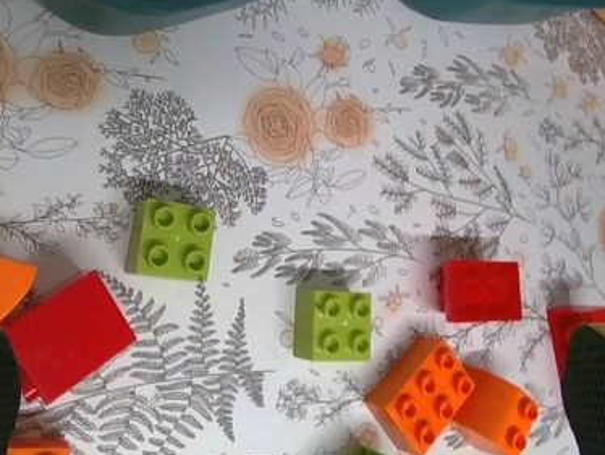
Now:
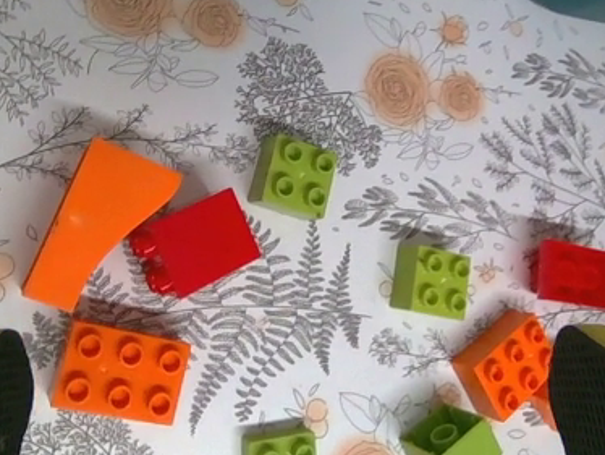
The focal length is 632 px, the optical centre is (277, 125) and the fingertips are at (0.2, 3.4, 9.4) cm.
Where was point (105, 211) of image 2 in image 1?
out of view
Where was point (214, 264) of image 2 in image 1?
[88, 354]
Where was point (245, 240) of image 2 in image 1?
[117, 324]
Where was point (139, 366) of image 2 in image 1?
out of view
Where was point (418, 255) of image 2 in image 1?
[314, 300]
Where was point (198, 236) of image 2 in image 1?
[67, 325]
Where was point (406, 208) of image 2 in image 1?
[301, 248]
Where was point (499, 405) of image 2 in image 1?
[415, 441]
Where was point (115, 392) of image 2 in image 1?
out of view
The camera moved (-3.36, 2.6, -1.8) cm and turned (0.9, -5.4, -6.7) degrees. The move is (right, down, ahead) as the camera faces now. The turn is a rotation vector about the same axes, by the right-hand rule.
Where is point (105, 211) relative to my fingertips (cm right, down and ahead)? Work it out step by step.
Match in image 1: out of view, so can't triangulate
Depth ≈ 23.9 cm
Right of the camera = (x - centre x) · depth / focal length = (105 - 277) · 23.9 / 632 = -6.5 cm
Down from the camera = (y - centre y) · depth / focal length = (211 - 125) · 23.9 / 632 = 3.3 cm
From the fingertips = (right, down, depth) - fingertips = (-6.5, 3.3, 23.9) - (0.2, 3.4, 9.4) = (-6.7, -0.1, 14.5) cm
Between the fingers? no
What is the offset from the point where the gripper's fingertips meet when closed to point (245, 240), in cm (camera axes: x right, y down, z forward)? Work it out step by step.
Match in image 1: (117, 324)
Lens distortion: small
Without the rotation = (117, 324) rotated by (-0.9, 5.4, 6.7) degrees = (156, 314)
Parallax in x = 156 - 245 = -89 px
Pixels from centre = 156 - 277 = -121 px
Depth = (focal length · move right - pixels from centre · move ahead) / parallax = (632 · (-3.36) - (-121) · (-1.8)) / (-89) = (-2123.52 - 217.8) / (-89) = -2341.32 / (-89) = 26.3 cm
Right of the camera = (x - centre x) · depth / focal length = (245 - 277) · 26.3 / 632 = -1.3 cm
Down from the camera = (y - centre y) · depth / focal length = (240 - 125) · 26.3 / 632 = 4.8 cm
From the fingertips = (right, down, depth) - fingertips = (-1.3, 4.8, 26.3) - (0.2, 3.4, 9.4) = (-1.5, 1.4, 16.9) cm
Between the fingers? no
